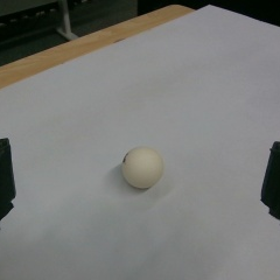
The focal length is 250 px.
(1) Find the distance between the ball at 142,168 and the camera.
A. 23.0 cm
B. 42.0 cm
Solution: A
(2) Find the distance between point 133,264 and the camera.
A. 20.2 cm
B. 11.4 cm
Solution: A
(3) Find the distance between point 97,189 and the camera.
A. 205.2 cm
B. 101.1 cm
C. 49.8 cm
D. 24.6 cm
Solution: D
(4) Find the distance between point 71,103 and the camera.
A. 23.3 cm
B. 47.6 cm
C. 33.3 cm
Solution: C
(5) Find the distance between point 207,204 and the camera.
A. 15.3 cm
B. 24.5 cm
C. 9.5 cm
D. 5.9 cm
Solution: B
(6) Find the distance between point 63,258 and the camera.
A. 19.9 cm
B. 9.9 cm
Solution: A
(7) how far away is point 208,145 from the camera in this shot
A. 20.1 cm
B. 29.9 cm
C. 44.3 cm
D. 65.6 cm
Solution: B
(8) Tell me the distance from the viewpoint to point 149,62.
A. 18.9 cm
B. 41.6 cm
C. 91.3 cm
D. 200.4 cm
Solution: B
